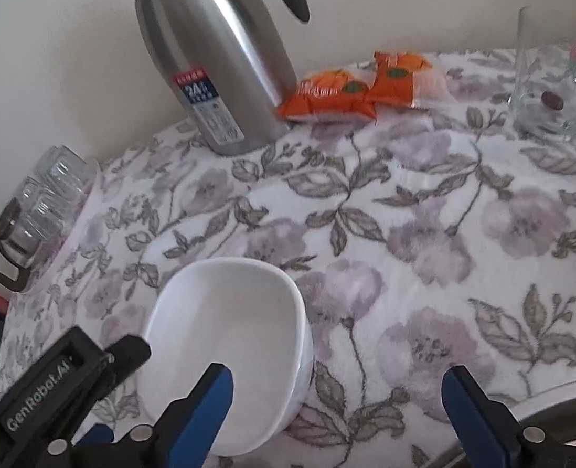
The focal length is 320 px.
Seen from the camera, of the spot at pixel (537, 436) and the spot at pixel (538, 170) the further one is the spot at pixel (538, 170).
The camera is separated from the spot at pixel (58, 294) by 37.2 centimetres.
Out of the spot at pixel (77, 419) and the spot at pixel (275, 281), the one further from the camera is the spot at pixel (275, 281).
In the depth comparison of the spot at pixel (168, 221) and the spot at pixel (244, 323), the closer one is the spot at pixel (244, 323).
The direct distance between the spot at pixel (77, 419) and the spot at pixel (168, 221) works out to 26.3 centimetres.
